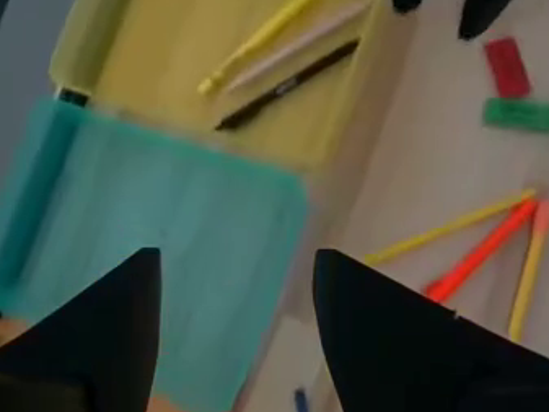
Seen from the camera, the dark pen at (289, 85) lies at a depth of 45.5 cm.
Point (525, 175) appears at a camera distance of 41.9 cm.
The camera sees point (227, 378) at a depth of 43.7 cm.
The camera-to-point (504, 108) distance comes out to 42.6 cm.
